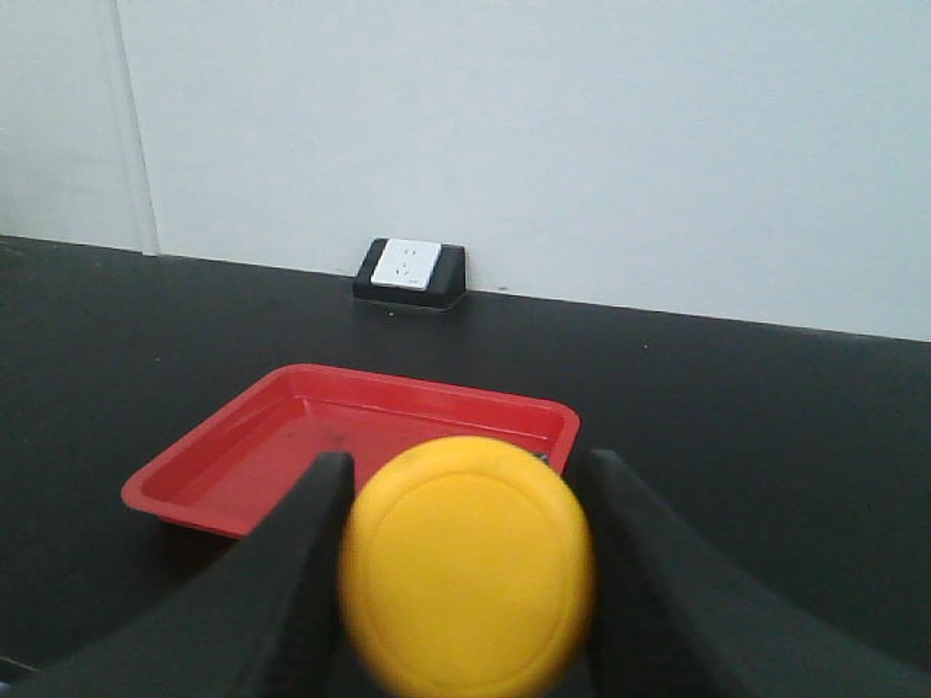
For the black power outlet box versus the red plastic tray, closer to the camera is the red plastic tray.
